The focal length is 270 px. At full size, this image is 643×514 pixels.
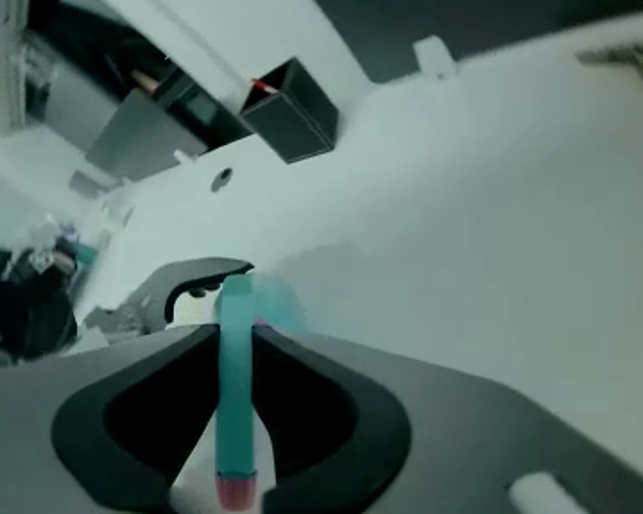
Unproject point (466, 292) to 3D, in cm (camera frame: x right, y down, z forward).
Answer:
(11.5, 3.1, 22.1)

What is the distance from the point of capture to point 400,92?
327 millimetres

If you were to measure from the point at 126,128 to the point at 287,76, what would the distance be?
52.3 cm

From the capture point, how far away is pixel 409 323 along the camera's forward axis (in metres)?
0.236

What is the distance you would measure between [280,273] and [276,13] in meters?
0.502

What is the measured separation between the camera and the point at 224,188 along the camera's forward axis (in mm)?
469

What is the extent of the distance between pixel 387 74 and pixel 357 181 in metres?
0.151

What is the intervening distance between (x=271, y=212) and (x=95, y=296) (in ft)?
2.032

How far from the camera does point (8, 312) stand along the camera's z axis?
485 millimetres

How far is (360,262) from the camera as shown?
0.280 meters

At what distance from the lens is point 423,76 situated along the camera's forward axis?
31.1 cm

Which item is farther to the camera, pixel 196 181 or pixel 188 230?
pixel 196 181

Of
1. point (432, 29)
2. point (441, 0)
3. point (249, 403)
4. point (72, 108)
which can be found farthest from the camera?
point (72, 108)

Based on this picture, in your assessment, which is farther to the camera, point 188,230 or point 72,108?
point 72,108

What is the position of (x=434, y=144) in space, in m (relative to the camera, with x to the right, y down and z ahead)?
(0.127, -0.113, 0.280)

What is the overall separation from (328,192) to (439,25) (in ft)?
0.767

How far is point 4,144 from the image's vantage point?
0.843 meters

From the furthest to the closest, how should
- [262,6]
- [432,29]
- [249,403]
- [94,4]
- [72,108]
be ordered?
[72,108] → [94,4] → [262,6] → [432,29] → [249,403]

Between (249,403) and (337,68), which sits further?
(337,68)

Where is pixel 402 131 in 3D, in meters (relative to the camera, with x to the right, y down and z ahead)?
(0.103, -0.142, 0.307)

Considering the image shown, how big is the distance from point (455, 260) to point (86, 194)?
1.847 metres

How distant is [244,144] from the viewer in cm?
50.1

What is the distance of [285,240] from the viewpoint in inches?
13.39
